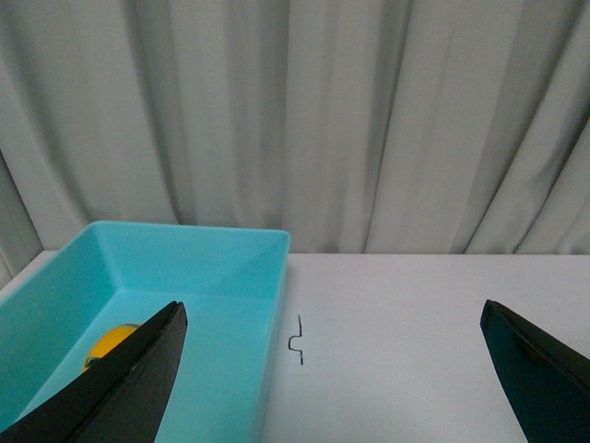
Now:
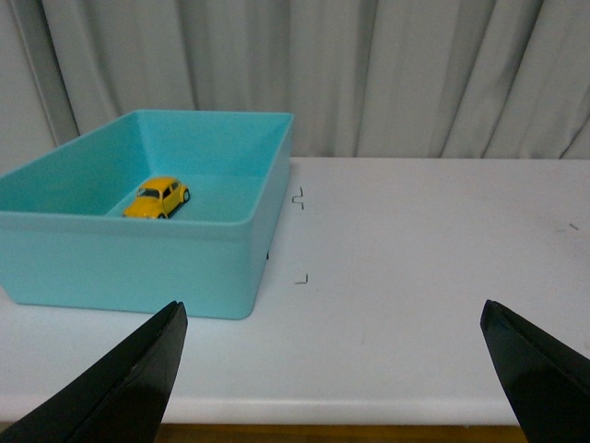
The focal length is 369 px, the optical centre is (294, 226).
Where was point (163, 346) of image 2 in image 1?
on the gripper
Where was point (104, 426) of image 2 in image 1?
on the gripper
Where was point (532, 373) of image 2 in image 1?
on the gripper
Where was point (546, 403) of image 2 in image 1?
on the gripper
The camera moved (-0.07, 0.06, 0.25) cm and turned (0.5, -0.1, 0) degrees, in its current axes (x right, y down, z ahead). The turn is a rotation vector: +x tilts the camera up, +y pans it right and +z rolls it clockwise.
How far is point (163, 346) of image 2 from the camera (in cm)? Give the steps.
Same point in image 1: it moves with the camera, so can't triangulate
Depth by eye ≈ 8.5 cm
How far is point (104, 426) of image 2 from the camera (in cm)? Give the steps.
Same point in image 1: it moves with the camera, so can't triangulate
Depth by eye ≈ 6.5 cm
